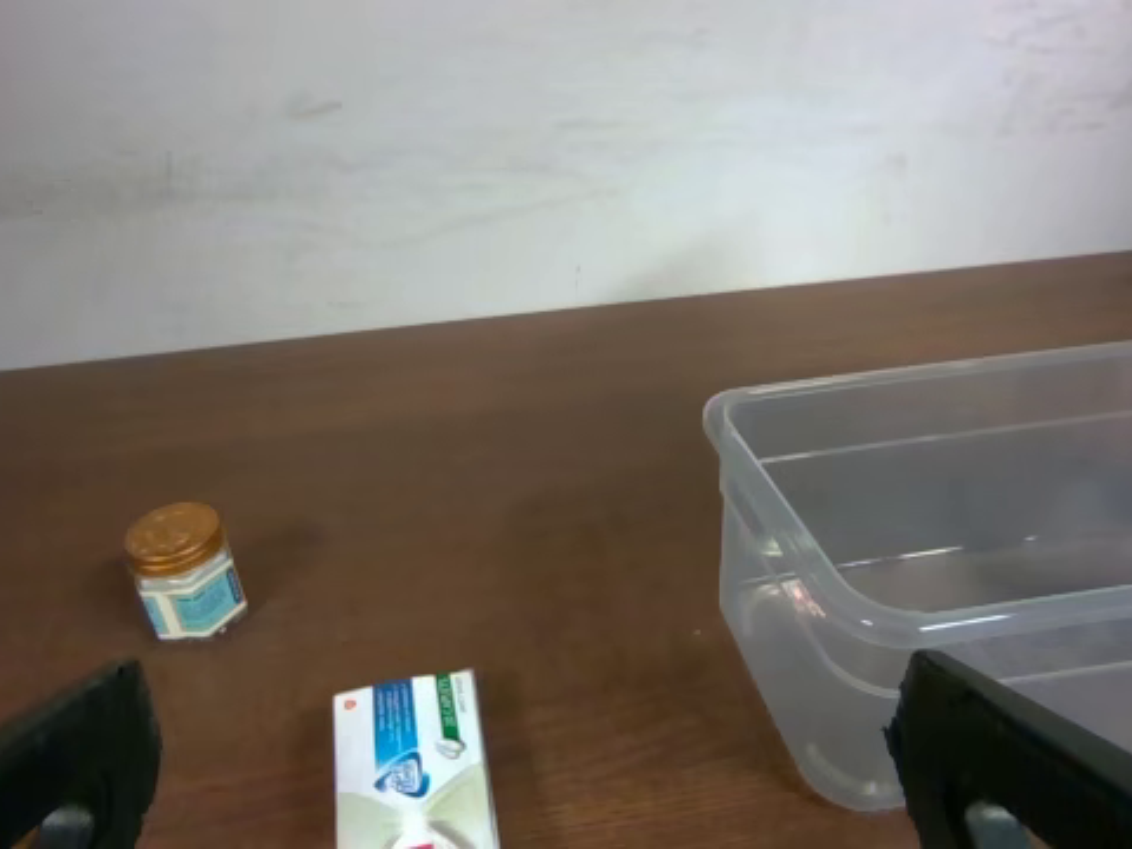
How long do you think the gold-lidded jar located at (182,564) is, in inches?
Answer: 2.3 in
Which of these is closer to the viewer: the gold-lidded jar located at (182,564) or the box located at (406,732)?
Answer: The box
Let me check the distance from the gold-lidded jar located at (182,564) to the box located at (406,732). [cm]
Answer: 12.3 cm
